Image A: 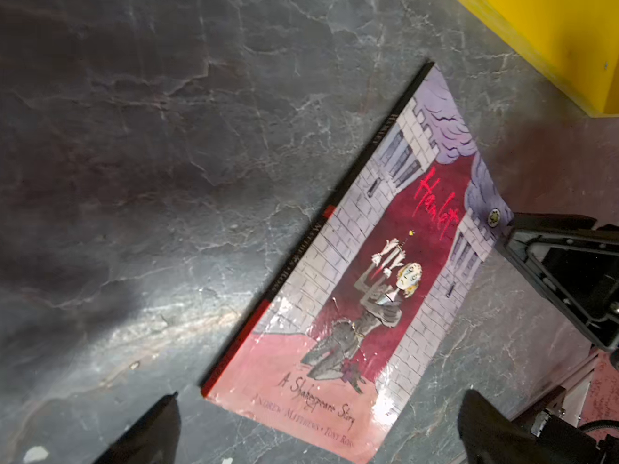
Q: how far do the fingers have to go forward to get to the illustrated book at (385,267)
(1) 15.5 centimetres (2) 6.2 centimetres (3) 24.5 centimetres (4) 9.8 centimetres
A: 4
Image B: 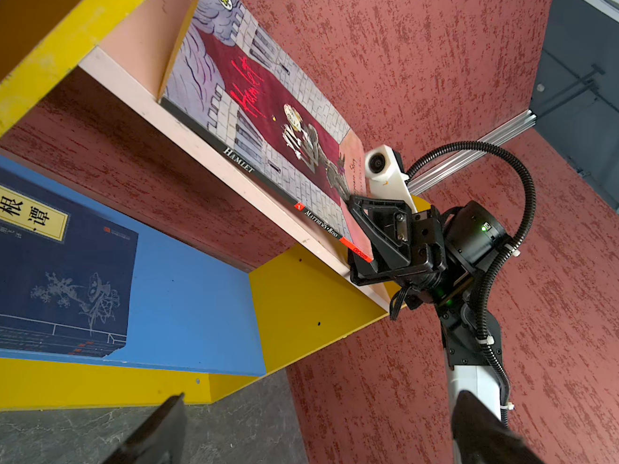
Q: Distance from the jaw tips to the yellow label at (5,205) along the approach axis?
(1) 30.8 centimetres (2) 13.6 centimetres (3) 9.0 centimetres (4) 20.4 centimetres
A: 4
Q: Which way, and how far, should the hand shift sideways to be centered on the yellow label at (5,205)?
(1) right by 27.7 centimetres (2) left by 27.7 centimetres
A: 2
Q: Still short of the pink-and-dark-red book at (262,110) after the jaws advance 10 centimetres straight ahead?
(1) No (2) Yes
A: 2
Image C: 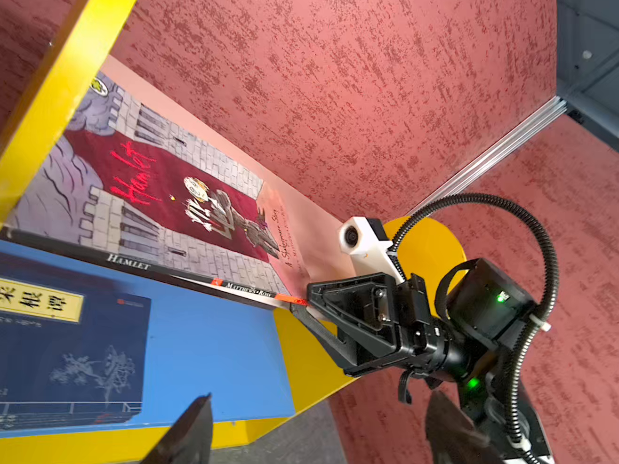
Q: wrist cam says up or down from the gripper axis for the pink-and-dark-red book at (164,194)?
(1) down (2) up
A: 2
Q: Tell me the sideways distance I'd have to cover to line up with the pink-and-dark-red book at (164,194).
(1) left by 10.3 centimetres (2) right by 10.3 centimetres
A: 1
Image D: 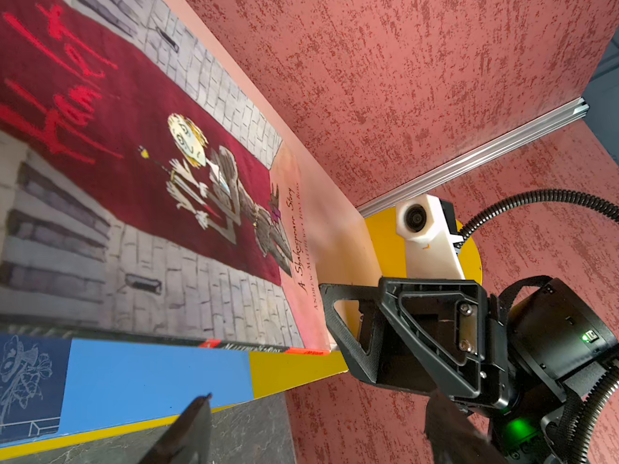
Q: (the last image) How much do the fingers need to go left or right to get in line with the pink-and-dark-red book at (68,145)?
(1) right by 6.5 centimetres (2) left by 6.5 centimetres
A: 2
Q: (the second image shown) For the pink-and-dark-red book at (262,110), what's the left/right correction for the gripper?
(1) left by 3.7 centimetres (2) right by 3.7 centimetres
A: 1
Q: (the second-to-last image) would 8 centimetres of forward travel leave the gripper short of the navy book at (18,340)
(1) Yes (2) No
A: 1
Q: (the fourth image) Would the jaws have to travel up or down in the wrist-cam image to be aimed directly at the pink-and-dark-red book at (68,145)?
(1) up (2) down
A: 1
